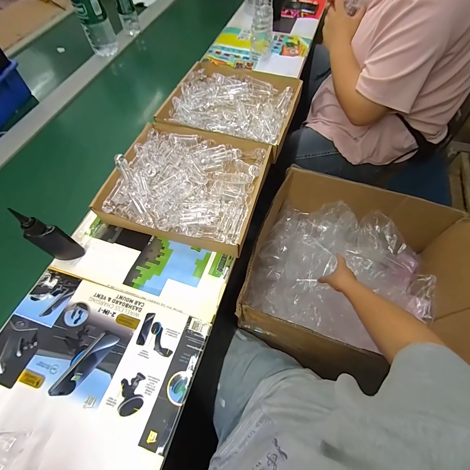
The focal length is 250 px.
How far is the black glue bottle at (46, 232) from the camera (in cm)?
43.6
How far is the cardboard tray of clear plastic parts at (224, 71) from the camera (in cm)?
66.5
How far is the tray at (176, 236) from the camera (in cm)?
53.6
